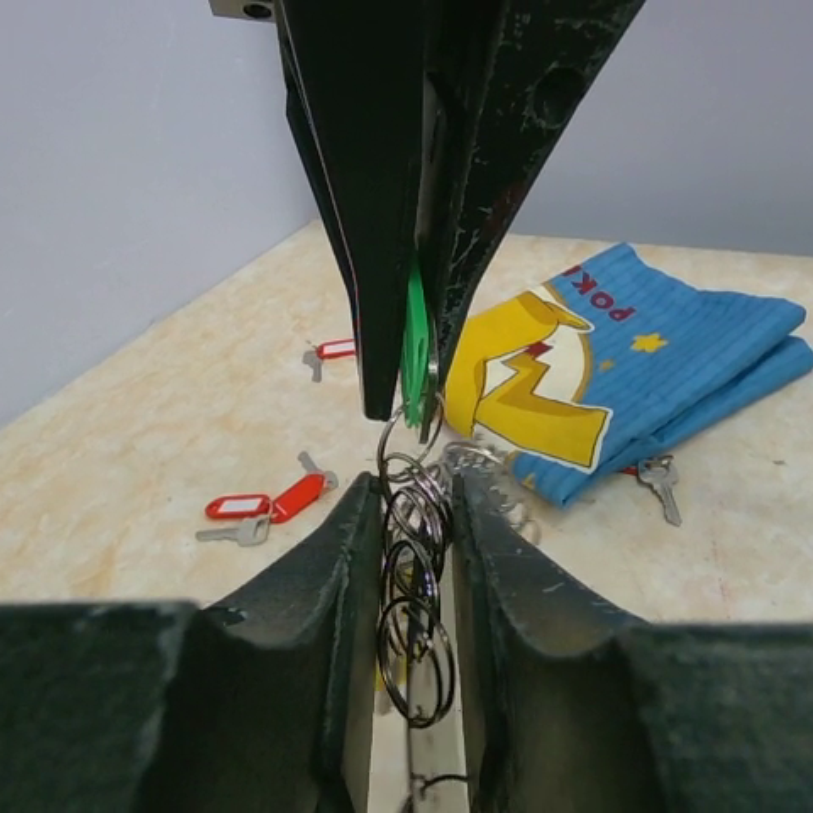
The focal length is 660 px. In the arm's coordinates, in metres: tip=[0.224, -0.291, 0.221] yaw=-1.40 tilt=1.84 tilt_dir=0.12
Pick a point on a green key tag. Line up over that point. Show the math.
Green key tag: pixel (415, 334)
Where the gripper would land: (419, 492)
Offset right in the image ≈ 0.009 m
Offset up in the image ≈ -0.004 m
Image right, in the arm's axes = (cos(yaw), sin(yaw)) = (cos(-1.40), sin(-1.40)) = (0.170, -0.985)
Image up, in the arm's axes = (-sin(yaw), cos(yaw)) = (0.985, 0.170)
Move = offset right · image right + offset up · image up = 0.009 · (0.170, -0.985) + (-0.004) · (0.985, 0.170) = (-0.002, -0.010) m
Target = tip + move = (0.224, -0.291) + (-0.002, -0.010) = (0.222, -0.301) m
Length of the move = √((-0.002)² + (-0.010)²) = 0.010 m
Lined up to begin with (within 0.02 m)? 0.010 < 0.02, so yes
